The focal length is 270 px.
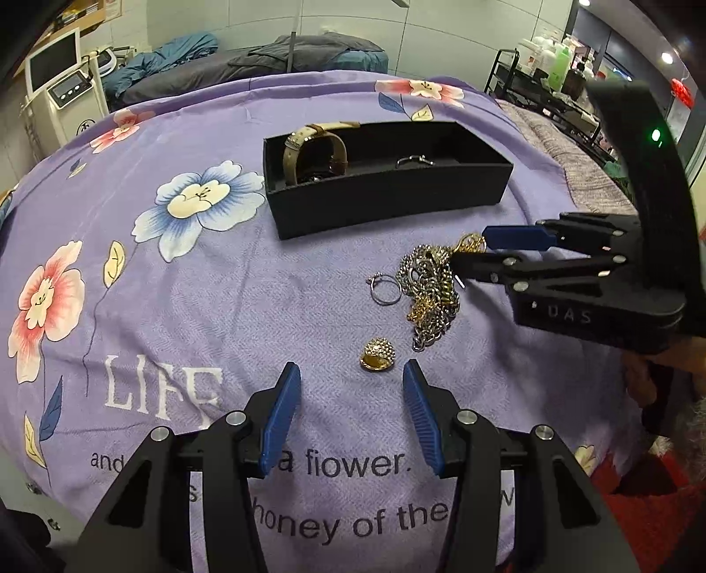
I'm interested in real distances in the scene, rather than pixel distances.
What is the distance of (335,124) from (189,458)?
0.219m

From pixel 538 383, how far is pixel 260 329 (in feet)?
0.539

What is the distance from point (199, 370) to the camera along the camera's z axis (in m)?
0.121

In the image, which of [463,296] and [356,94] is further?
[356,94]

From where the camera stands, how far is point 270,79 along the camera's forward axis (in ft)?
1.162

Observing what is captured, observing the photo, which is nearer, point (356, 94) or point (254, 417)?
point (254, 417)

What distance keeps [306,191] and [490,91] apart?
3.853 feet

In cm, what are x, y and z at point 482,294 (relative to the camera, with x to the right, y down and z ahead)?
(8.3, -0.2, 15.9)

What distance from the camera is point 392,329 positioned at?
5.78 inches

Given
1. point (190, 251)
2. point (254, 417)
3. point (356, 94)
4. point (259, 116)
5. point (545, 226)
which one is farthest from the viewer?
point (356, 94)

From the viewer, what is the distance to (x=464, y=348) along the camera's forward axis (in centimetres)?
14.0

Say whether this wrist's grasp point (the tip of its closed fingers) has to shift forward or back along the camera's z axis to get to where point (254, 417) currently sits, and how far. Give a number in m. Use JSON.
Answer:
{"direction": "back", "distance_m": 0.055}

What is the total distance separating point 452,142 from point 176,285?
28.5 centimetres

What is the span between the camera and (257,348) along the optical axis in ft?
0.447

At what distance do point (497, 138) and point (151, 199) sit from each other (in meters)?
0.438

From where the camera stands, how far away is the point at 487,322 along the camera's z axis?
14.8 cm

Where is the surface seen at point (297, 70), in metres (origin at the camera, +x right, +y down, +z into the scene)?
(-0.174, -0.712, 0.613)

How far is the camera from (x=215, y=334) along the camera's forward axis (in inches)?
5.39

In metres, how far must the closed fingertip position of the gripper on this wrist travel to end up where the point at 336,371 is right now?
0.009

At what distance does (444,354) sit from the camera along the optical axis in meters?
0.139

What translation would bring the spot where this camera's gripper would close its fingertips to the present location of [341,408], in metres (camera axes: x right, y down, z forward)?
(-0.005, 0.019, -0.008)

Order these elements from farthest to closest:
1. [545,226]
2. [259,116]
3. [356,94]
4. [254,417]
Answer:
1. [356,94]
2. [259,116]
3. [545,226]
4. [254,417]

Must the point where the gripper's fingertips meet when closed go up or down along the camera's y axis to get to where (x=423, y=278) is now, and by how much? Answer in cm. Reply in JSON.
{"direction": "up", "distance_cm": 4.6}

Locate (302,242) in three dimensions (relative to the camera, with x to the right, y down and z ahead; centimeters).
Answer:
(-3.4, -3.8, 18.0)

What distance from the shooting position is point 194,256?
0.171 meters

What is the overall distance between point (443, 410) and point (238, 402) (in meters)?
0.095

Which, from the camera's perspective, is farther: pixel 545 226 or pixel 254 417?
pixel 545 226
